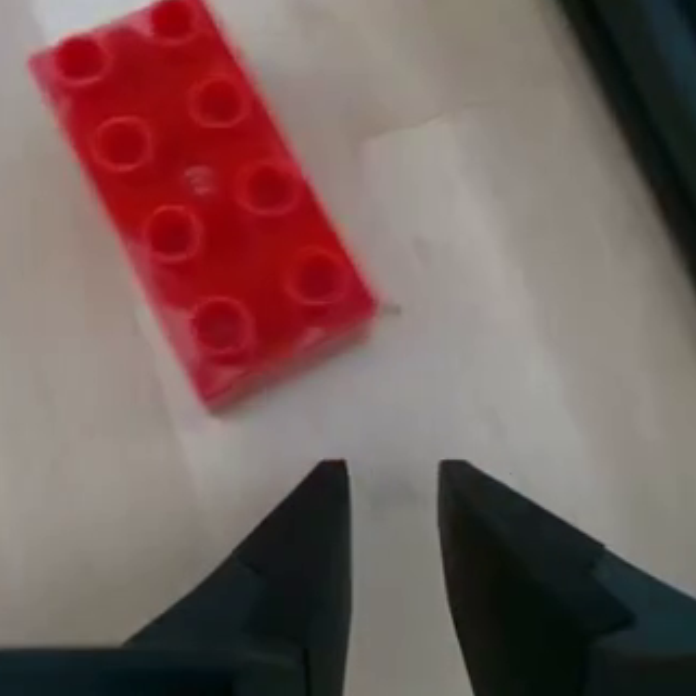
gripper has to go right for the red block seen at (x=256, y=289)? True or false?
False.
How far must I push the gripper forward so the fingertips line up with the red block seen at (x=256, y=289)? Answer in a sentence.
Along the gripper's pointing direction, the red block seen at (x=256, y=289) lies ahead of the fingertips by 1.2 centimeters.
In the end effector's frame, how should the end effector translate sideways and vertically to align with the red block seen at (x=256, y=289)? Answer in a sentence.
To line the gripper up with the red block seen at (x=256, y=289) in its own frame, it should move 2.2 centimeters left and 3.0 centimeters up.
